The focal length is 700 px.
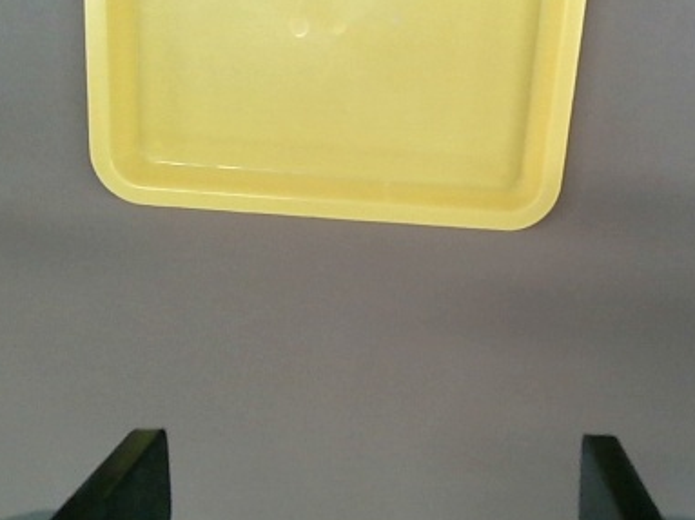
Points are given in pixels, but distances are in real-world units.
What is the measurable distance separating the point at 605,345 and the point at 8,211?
0.473m

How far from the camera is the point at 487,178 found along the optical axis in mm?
518

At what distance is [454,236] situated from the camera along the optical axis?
534 mm

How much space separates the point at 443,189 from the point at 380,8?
140 mm

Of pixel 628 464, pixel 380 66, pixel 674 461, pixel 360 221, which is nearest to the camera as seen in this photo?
pixel 628 464

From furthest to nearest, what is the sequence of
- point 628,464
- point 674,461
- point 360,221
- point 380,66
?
point 674,461 → point 360,221 → point 380,66 → point 628,464

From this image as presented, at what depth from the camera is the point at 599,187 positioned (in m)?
0.512

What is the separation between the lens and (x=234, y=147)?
52.5 cm

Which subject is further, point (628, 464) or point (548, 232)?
point (548, 232)

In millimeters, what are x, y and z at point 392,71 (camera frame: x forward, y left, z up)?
(496, -33, 136)

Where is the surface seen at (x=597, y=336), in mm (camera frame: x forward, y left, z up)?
(552, -201, -61)

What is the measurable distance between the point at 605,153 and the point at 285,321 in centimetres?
27.9

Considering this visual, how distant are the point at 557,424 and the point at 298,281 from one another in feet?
0.805

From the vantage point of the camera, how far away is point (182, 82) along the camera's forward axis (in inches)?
20.13

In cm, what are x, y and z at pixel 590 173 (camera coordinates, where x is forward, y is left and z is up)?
(50.9, -18.3, 6.5)

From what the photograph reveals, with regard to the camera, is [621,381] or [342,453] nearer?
[621,381]

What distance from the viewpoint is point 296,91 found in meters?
0.507

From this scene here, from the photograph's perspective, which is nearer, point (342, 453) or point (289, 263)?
point (289, 263)

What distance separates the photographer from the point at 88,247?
1.837 feet

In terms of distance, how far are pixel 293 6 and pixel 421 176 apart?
0.153 metres

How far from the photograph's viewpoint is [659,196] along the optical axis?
51.0 centimetres

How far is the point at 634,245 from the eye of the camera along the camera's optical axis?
1.722 ft

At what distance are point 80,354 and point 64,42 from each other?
24.3cm
